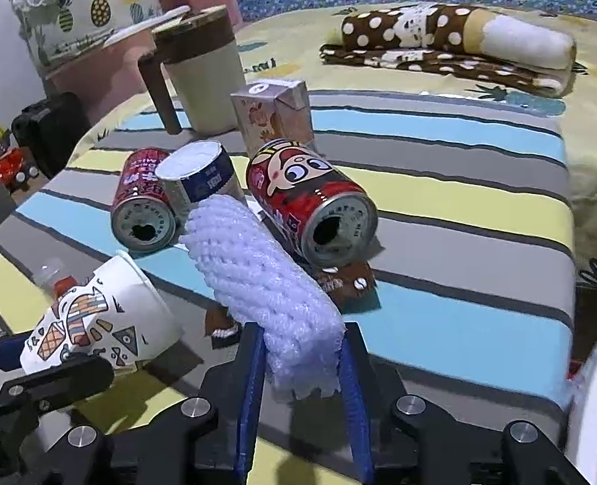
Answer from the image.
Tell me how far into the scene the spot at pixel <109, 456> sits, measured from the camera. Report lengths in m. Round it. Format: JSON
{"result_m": 0.06}
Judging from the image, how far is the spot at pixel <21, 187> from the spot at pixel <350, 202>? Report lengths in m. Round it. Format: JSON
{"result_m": 1.24}
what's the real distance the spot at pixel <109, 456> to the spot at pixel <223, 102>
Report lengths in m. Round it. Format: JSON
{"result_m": 0.37}
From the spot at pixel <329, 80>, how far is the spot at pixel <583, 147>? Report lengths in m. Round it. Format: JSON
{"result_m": 0.46}
